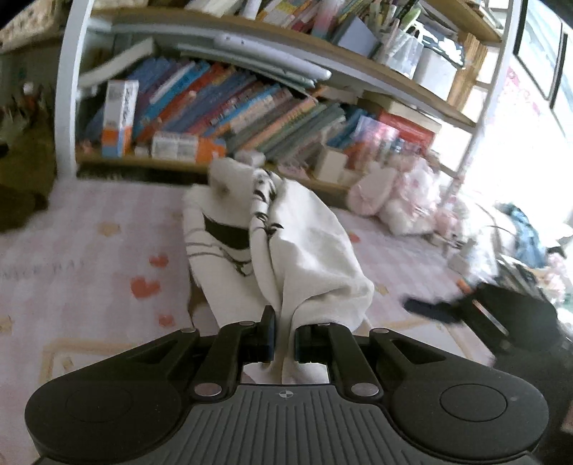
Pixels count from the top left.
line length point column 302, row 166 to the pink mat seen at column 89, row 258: 46.8 centimetres
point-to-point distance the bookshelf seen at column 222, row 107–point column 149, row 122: 15.1 centimetres
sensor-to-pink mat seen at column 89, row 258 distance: 26.9 centimetres
